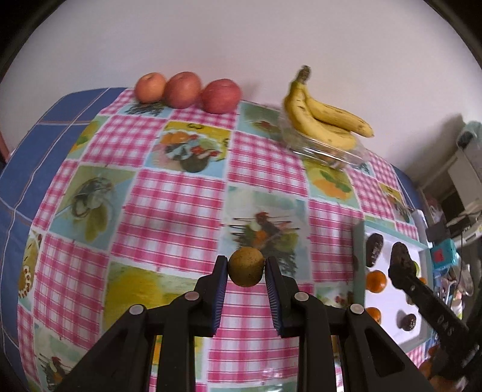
Between the tray near (390, 301) and the small round brown-green fruit near (246, 261), the one lying at greater depth is the tray.
The physical width of the small round brown-green fruit near (246, 261) comes out to 2.1 cm.
Between the small round brown-green fruit near (246, 261) and the tray near (390, 301), the distance is 30.6 cm.
